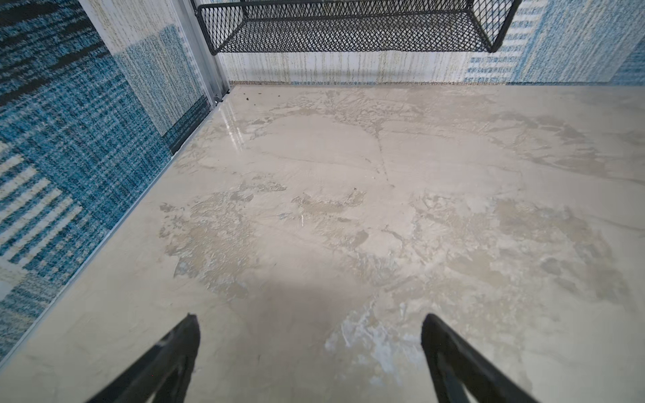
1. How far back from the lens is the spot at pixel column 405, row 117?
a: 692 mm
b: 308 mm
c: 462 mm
b
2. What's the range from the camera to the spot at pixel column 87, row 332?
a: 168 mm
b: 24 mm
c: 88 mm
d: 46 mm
a
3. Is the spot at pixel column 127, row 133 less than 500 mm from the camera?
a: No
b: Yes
b
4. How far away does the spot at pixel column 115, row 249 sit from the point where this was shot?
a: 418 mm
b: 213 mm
b
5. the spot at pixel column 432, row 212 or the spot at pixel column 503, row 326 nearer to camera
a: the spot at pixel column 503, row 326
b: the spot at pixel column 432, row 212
a
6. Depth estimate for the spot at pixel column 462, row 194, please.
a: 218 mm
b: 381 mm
a
